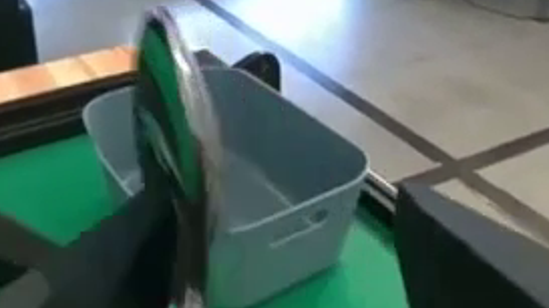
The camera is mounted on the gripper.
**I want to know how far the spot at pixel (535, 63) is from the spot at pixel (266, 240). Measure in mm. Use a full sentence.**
Taking depth into account, the spot at pixel (535, 63) and the spot at pixel (266, 240) are 2567 mm apart.

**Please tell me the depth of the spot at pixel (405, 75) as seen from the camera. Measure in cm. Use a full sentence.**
From the viewpoint of this photo, the spot at pixel (405, 75) is 260 cm away.

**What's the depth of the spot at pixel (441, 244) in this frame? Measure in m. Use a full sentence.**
The spot at pixel (441, 244) appears at a camera distance of 0.09 m.

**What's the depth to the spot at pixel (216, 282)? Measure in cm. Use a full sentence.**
The distance from the camera to the spot at pixel (216, 282) is 41 cm.

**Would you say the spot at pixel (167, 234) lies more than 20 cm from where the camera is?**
nope

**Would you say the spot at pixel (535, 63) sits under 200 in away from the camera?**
yep

